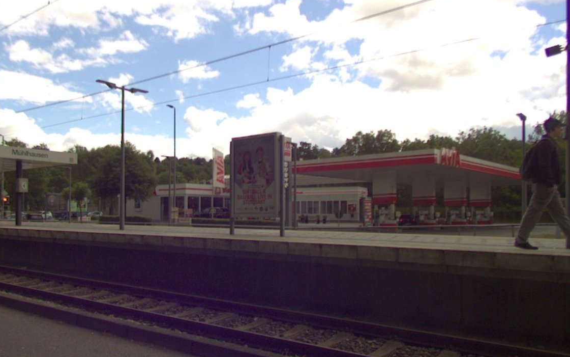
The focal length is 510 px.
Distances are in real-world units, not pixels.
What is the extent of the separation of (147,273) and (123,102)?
5783 mm

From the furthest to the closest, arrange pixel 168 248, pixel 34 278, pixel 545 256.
pixel 34 278 → pixel 168 248 → pixel 545 256

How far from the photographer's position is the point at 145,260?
1113 cm

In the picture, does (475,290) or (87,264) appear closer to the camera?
(475,290)

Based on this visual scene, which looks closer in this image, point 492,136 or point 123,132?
point 123,132

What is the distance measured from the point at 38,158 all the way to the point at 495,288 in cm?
1585

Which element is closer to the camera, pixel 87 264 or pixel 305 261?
pixel 305 261

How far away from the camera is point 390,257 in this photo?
738 cm

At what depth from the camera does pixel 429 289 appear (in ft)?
25.5

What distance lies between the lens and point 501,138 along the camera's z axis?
83.0m

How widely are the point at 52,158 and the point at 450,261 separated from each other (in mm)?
15664

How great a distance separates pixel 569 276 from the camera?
635 centimetres

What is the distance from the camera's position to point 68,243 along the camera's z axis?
1184cm

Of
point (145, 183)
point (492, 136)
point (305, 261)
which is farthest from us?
point (492, 136)

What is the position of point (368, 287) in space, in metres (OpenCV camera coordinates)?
(1.28, 1.67, 8.25)

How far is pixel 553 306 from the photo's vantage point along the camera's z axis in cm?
694

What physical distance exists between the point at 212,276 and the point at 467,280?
469cm

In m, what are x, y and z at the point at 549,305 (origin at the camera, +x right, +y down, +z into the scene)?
(3.27, 1.57, 6.98)

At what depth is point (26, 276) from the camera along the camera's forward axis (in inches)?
452

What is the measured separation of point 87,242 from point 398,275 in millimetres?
7168

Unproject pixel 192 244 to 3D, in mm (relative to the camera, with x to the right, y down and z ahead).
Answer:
(-1737, 1209, 9412)

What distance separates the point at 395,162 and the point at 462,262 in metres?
34.3

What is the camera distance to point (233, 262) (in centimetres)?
975
